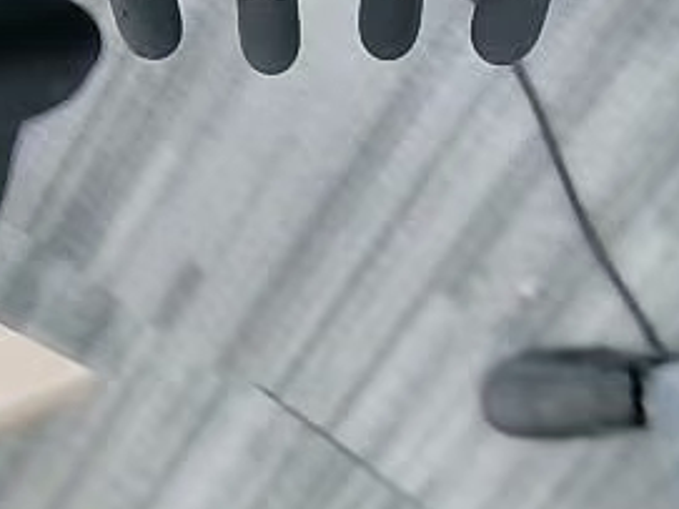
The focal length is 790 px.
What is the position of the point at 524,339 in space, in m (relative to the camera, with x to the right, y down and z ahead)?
(0.139, 0.065, 0.632)

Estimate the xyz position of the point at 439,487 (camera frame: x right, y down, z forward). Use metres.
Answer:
(0.077, 0.186, 0.654)

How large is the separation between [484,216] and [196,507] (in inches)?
13.83

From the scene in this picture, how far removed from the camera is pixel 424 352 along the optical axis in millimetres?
644

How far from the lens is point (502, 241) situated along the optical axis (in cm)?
62.6

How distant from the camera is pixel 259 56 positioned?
0.193 metres

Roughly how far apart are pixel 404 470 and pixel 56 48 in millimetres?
630

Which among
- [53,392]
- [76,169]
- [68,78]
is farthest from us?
[76,169]

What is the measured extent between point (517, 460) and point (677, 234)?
0.207 metres

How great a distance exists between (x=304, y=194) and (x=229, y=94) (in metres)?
0.106

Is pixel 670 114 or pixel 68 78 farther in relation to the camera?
pixel 670 114

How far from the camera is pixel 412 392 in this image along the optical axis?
0.650 m

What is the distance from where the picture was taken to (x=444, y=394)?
0.646m

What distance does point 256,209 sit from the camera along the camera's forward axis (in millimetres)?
653

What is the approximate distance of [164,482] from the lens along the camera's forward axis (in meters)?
0.692

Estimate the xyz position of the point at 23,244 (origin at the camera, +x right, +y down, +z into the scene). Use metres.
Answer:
(-0.291, -0.008, 0.691)

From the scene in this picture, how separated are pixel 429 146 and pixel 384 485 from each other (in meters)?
0.277

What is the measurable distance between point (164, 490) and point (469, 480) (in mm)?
262

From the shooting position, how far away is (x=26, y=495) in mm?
717

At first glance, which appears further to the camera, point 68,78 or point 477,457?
point 477,457

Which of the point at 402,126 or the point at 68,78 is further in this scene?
the point at 402,126

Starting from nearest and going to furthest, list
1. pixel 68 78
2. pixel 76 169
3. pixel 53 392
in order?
pixel 68 78 → pixel 53 392 → pixel 76 169

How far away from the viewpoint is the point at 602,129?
0.606 meters
